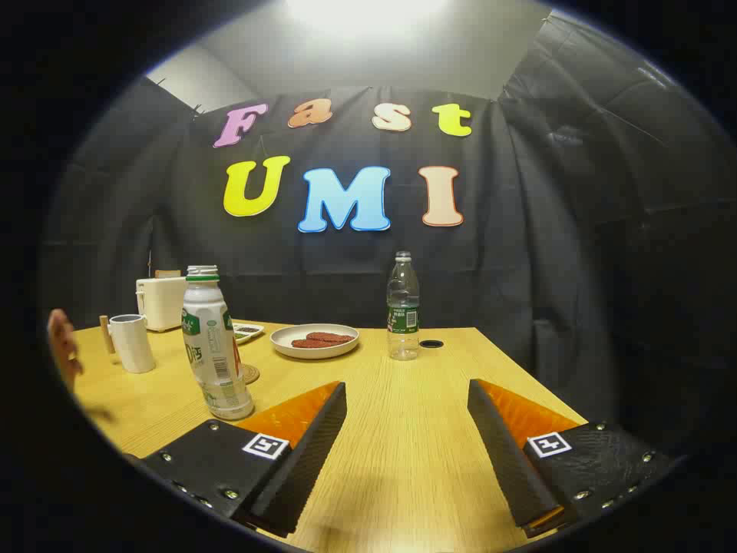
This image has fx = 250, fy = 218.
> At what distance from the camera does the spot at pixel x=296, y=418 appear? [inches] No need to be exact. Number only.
4
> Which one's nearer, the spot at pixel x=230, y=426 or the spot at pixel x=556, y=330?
spot at pixel x=230, y=426
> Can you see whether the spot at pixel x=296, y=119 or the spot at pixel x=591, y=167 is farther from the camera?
spot at pixel x=296, y=119
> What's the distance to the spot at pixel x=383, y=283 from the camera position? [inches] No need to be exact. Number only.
36
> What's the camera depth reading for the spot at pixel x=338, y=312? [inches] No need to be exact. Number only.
36
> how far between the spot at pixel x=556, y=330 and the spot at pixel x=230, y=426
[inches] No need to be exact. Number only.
35
